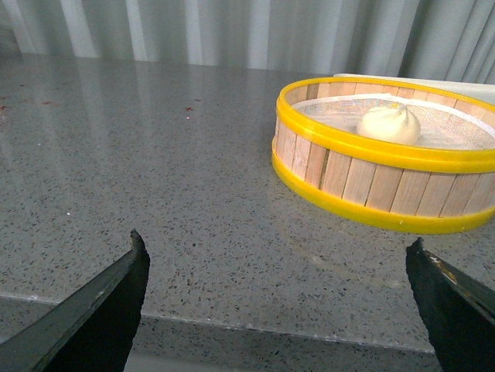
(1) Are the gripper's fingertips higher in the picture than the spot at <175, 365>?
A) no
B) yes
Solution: B
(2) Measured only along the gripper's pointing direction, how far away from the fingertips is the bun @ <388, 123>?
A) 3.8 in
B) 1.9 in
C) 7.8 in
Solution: C
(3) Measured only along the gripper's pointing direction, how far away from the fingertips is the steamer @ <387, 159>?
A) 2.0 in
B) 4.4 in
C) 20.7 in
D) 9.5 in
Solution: B
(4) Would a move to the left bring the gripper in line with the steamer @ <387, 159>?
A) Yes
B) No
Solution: B
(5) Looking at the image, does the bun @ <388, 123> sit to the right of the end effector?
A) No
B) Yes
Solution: B
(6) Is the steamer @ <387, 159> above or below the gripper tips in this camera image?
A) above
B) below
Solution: A
